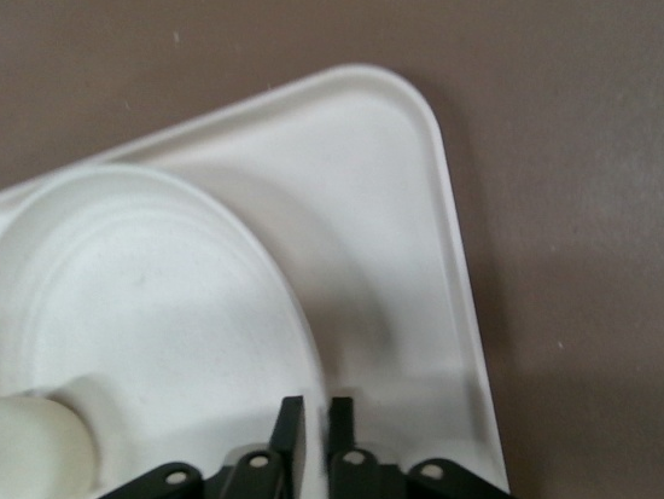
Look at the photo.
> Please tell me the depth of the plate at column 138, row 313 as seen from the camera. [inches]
7.7 inches
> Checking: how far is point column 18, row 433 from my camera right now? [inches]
7.5 inches
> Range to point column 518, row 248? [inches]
5.6 inches
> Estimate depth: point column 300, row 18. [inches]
6.8 inches
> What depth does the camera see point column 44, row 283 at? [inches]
8.2 inches
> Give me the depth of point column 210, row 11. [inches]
7.5 inches
